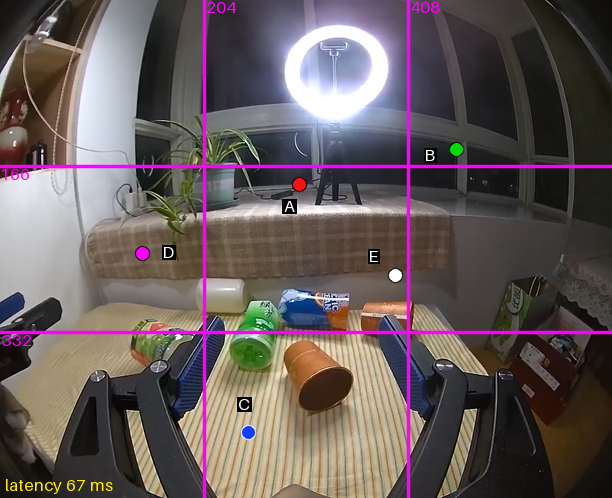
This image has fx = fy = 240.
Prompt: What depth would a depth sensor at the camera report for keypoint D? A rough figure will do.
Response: 47 centimeters

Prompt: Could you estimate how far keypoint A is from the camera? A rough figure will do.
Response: 118 centimeters

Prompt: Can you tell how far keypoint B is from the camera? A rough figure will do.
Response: 110 centimeters

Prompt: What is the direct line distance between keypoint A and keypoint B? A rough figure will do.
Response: 100 centimeters

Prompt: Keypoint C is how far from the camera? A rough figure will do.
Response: 21 centimeters

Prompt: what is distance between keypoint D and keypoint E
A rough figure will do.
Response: 58 centimeters

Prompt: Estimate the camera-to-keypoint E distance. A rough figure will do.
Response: 49 centimeters

